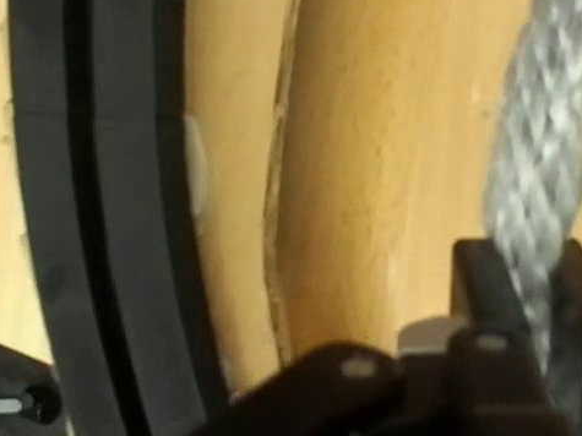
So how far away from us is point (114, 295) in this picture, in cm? 35.0 cm
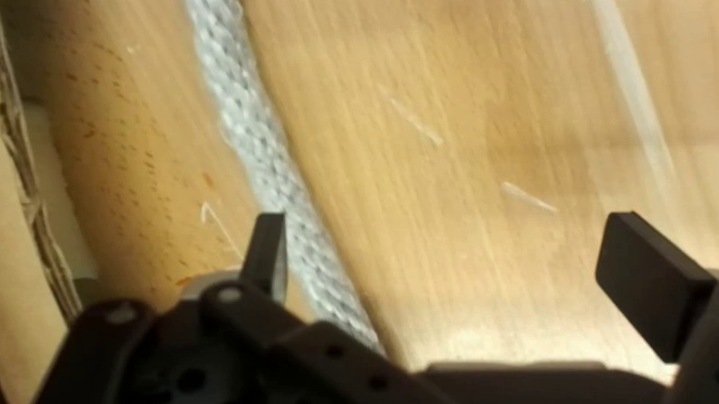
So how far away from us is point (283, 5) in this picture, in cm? 17.7 cm
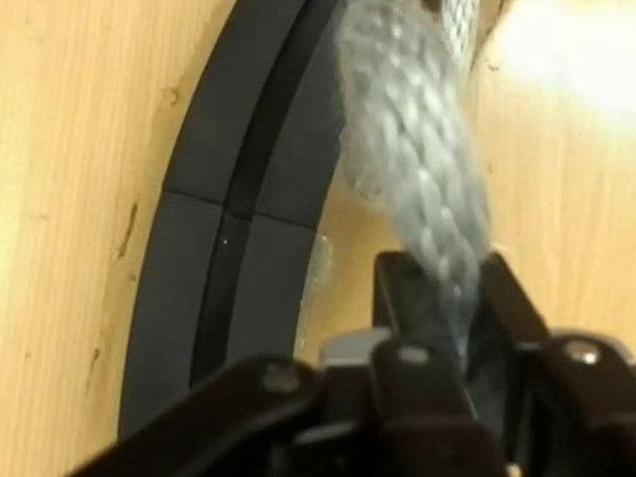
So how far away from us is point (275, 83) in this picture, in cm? 37.7 cm
